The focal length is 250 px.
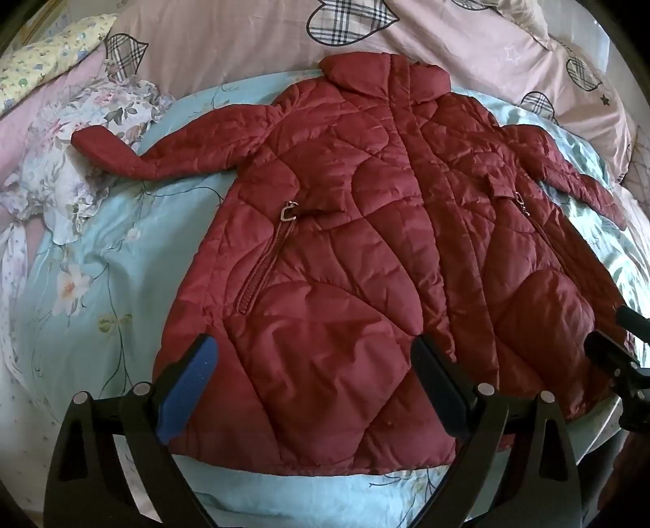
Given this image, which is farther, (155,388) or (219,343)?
(219,343)

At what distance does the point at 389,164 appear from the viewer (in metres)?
0.286

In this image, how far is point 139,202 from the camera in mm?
320

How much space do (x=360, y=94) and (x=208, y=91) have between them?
1.192 feet

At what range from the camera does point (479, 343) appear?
176mm

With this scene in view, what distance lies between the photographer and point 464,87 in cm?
41.0

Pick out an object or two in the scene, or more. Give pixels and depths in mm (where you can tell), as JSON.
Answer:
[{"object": "red quilted coat", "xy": [366, 228], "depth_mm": 242}, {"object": "bed sheet", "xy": [94, 284]}]

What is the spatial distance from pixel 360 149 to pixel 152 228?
1.007 ft

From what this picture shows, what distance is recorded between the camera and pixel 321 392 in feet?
0.492

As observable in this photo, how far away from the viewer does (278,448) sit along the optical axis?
13.1cm

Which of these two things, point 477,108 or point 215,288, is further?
point 477,108

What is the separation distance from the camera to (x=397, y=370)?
0.166 meters

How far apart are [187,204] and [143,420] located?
326 millimetres

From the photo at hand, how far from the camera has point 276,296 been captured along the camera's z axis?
0.685 feet

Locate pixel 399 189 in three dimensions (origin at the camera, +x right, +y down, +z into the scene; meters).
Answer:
(0.098, -0.088, 0.265)

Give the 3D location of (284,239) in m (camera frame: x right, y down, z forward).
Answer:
(-0.029, -0.027, 0.248)

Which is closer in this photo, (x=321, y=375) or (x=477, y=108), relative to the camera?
(x=321, y=375)

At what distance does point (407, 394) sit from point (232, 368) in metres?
0.126
